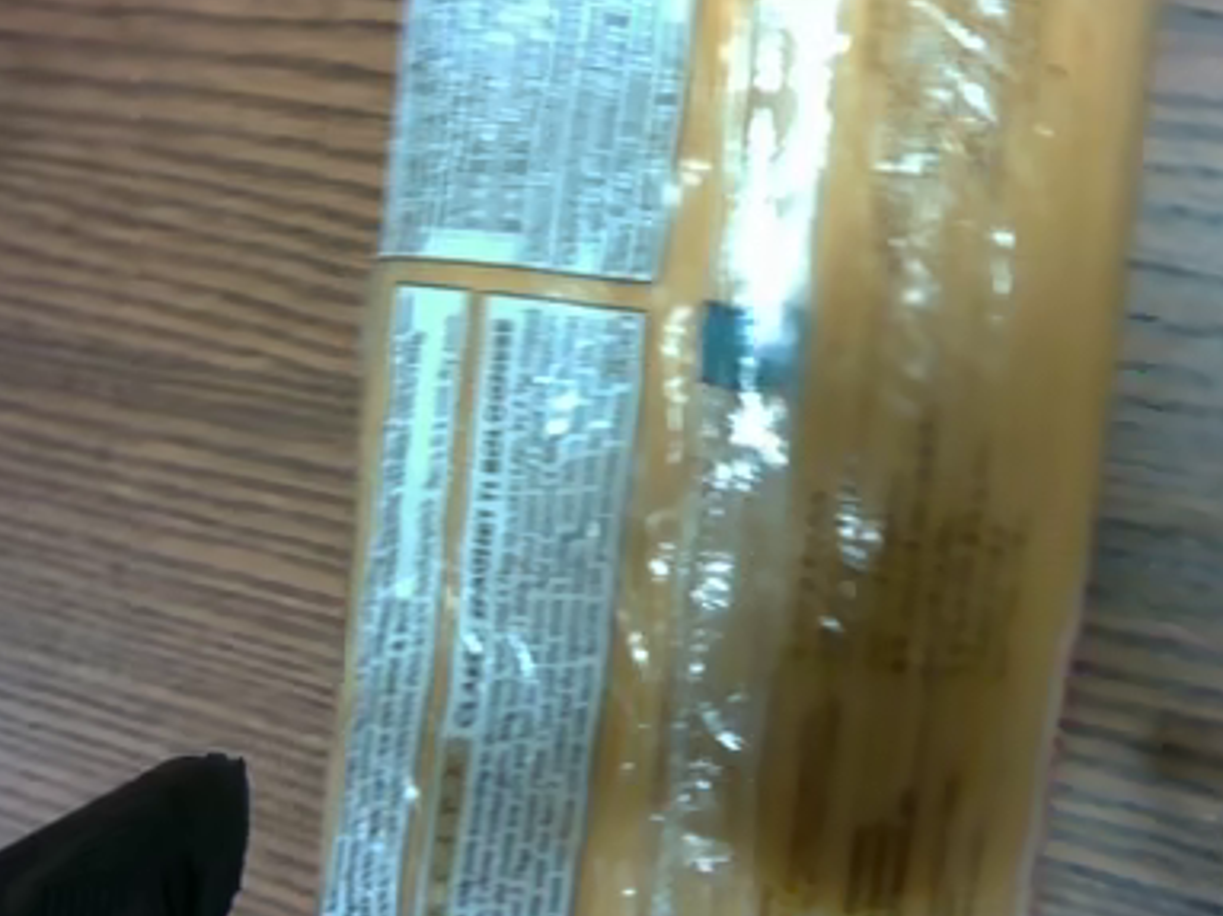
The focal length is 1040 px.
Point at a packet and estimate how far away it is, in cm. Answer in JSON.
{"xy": [787, 413], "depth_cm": 10.0}
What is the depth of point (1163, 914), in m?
0.121
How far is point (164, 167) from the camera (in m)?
0.157
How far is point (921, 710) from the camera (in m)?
0.099
